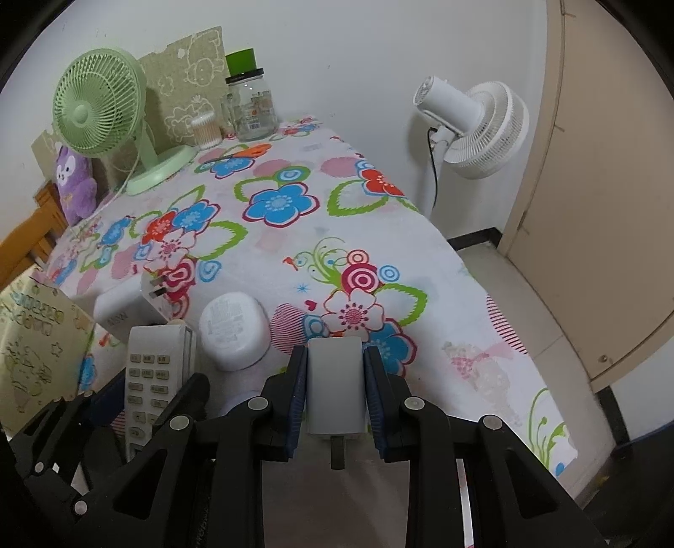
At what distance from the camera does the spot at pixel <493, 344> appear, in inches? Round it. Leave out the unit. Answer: 6
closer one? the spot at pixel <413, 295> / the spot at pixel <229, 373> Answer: spot at pixel <229, 373>
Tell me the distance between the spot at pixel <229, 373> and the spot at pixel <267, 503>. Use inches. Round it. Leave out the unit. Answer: 3
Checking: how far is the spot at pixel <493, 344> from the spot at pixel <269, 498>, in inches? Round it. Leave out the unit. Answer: 6
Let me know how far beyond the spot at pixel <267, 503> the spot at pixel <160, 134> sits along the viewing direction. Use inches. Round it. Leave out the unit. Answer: 13
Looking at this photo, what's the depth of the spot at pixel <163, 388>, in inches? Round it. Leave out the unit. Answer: 4
